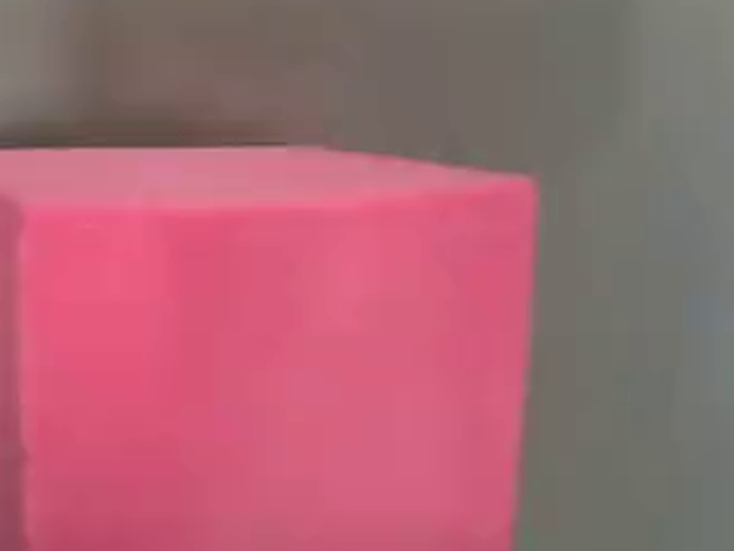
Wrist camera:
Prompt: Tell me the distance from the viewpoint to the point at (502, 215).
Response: That's 10.4cm.

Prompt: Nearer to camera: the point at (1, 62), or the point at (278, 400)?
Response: That would be the point at (278, 400).

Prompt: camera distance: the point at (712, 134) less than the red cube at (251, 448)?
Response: No.

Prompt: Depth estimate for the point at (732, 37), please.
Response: 17.5cm.

